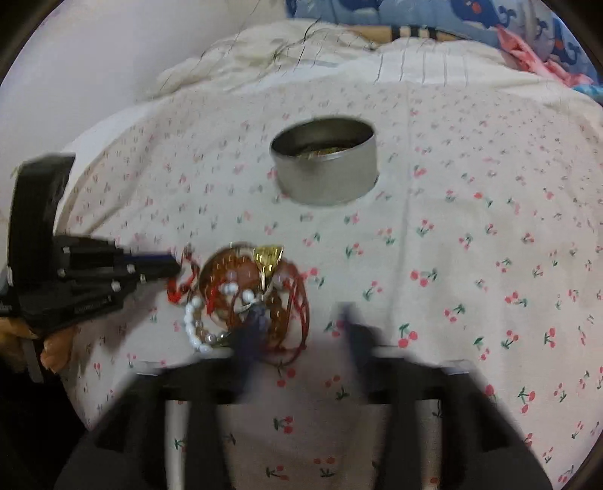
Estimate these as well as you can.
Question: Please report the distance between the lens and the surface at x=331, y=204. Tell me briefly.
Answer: Around 198 millimetres.

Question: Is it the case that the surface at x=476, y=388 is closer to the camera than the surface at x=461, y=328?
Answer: yes

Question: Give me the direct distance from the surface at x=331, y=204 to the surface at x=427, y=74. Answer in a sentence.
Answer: I get 499 millimetres.

